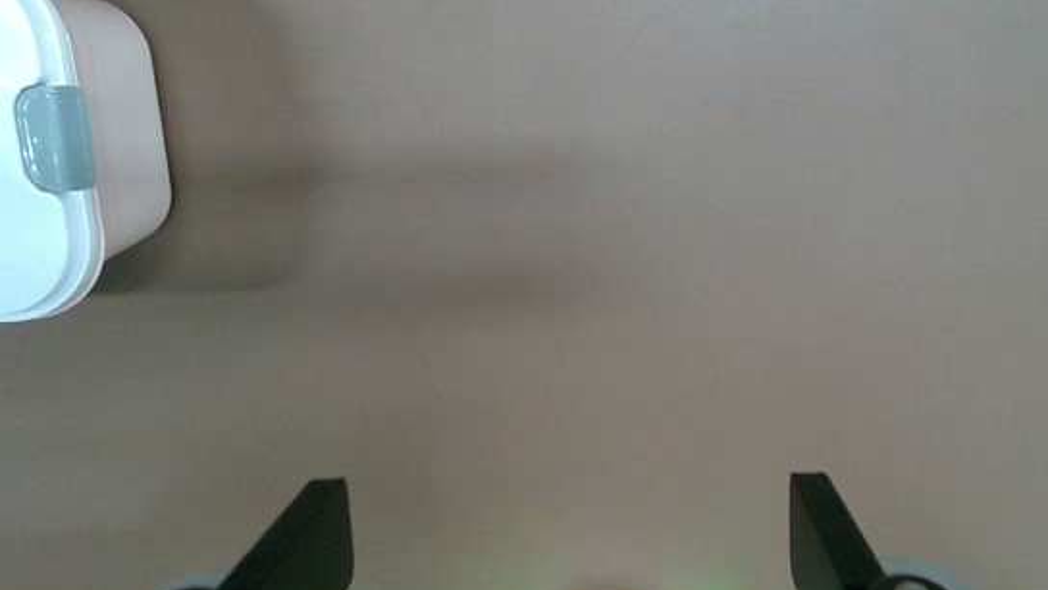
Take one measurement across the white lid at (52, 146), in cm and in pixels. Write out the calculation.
Actual size ~ 20.5 cm
Edge pixels: (52, 2), (52, 315)
Size in the image = 315 - 2 = 313 px
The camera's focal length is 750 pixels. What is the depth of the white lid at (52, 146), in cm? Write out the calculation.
Distance from the camera = focal length * actual size / size in the image = 750 * 20.5 / 313 = 49.1 cm
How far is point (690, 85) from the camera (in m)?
0.605
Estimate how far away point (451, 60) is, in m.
0.599
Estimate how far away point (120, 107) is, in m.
0.531
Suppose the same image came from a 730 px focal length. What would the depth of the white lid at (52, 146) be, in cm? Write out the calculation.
Distance from the camera = focal length * actual size / size in the image = 730 * 20.5 / 313 = 47.8 cm
